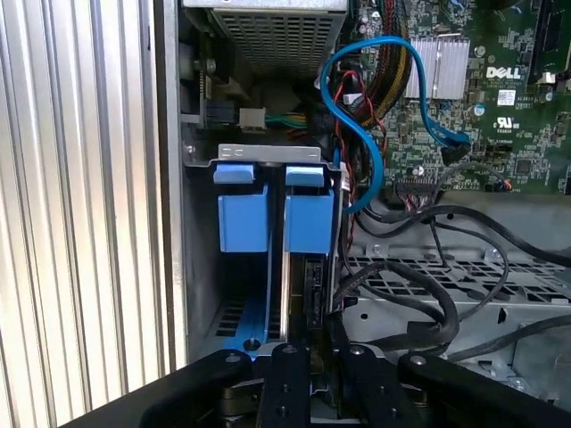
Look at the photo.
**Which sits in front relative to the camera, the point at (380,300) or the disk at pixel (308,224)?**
The disk at pixel (308,224).

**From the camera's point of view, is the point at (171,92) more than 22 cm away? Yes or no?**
No.

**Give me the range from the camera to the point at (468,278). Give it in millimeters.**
Around 264 mm.

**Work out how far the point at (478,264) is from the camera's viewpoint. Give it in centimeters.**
Around 29.8 cm.

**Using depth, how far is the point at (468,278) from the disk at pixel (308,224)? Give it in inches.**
Around 6.8 in.

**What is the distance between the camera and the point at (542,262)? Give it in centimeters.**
Around 30.1 cm.

